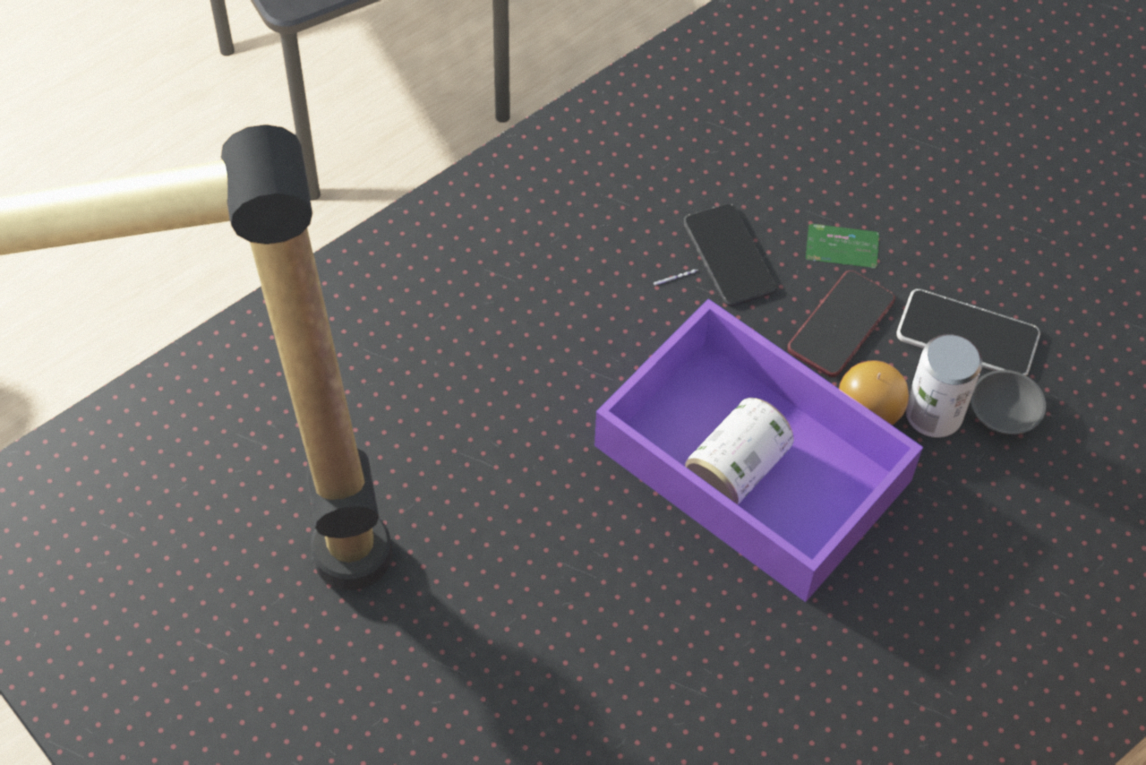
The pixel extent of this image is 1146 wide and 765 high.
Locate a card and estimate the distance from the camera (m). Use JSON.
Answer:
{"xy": [842, 245], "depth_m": 2.393}

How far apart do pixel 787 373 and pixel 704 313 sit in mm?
117

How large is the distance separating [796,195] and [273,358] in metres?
0.673

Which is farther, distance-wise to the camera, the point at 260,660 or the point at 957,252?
the point at 957,252

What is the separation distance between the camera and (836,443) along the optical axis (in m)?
2.242

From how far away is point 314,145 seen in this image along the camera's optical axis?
11.626 ft

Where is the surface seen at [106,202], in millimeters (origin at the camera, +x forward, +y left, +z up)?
(1622, 385, 148)

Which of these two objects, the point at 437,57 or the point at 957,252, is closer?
the point at 957,252

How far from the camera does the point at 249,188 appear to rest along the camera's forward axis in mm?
1551

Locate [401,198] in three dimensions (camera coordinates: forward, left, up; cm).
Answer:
(242.0, 21.1, 22.7)

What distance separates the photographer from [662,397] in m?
2.270

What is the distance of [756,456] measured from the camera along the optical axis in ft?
7.073

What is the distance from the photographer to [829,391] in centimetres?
219.4

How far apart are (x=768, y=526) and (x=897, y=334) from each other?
30.6cm

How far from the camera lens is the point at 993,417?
2263 mm

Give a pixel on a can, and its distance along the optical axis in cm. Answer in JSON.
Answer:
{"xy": [944, 385], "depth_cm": 215.6}

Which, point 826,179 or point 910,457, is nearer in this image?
point 910,457

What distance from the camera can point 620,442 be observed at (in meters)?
2.184

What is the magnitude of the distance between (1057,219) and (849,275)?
0.926ft
